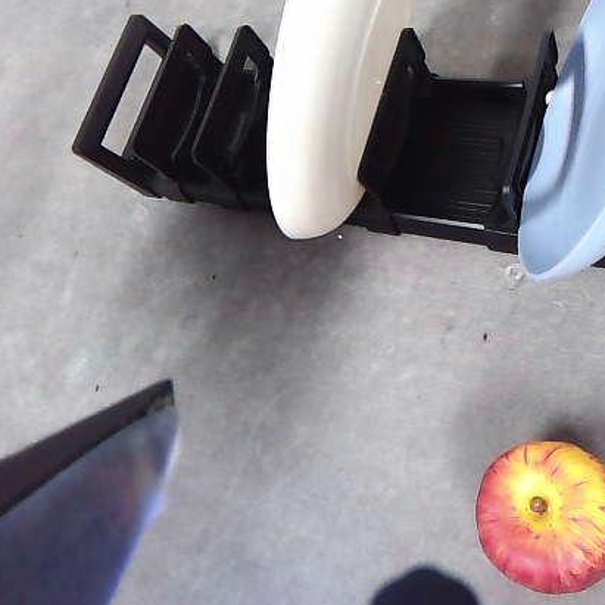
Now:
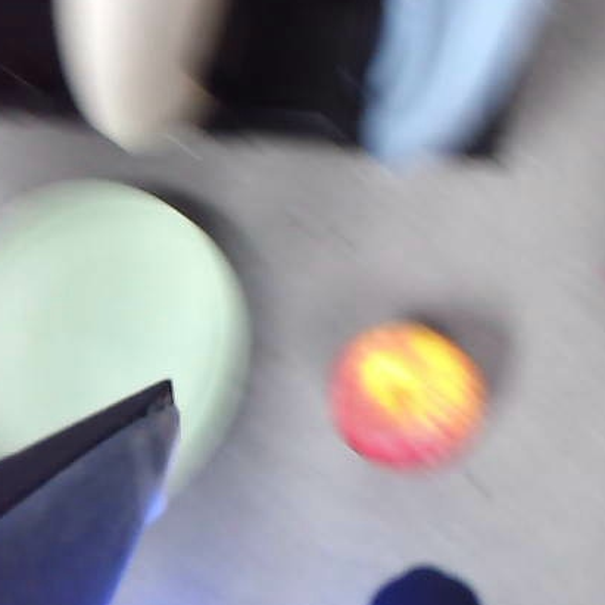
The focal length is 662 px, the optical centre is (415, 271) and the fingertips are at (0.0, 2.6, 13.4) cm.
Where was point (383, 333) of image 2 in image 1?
[526, 442]
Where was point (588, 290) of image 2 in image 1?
out of view
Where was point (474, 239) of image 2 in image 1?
out of view
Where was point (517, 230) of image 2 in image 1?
out of view
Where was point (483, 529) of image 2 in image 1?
out of view
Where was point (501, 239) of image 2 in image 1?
out of view
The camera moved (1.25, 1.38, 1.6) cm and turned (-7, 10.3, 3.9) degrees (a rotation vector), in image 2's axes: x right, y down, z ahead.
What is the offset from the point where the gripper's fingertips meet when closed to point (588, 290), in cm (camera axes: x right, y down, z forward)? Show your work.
In image 1: out of view, so can't triangulate
Depth by eye ~ 36.2 cm
Right of the camera = (x - centre x) * depth / focal length = (588 - 415) * 36.2 / 662 = 9.5 cm
Down from the camera = (y - centre y) * depth / focal length = (290 - 271) * 36.2 / 662 = 1.0 cm
Offset = (right, down, depth) - fingertips = (9.5, 1.0, 36.2) - (0.0, 2.6, 13.4) = (9.5, -1.6, 22.8) cm
Between the fingers? no
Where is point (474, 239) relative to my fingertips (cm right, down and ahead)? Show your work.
In image 1: out of view, so can't triangulate
Depth by eye ~ 38.0 cm
Right of the camera = (x - centre x) * depth / focal length = (474 - 415) * 38.0 / 662 = 3.4 cm
Down from the camera = (y - centre y) * depth / focal length = (239 - 271) * 38.0 / 662 = -1.8 cm
Offset = (right, down, depth) - fingertips = (3.4, -1.8, 38.0) - (0.0, 2.6, 13.4) = (3.4, -4.4, 24.6) cm
Between the fingers? no
